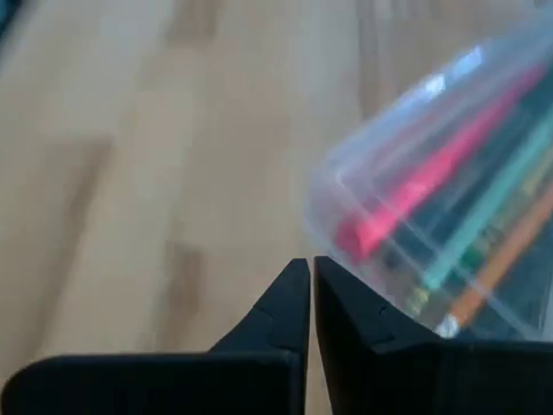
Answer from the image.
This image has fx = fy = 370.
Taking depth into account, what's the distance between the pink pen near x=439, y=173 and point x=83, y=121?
181 millimeters.

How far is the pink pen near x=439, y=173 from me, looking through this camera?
160 millimeters.

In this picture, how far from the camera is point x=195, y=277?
148 millimeters.

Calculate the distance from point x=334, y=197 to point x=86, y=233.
109 millimeters.

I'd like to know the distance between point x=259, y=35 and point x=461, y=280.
174 millimeters.

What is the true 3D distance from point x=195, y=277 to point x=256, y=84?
111 millimeters.

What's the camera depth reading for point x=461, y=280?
137 millimeters.

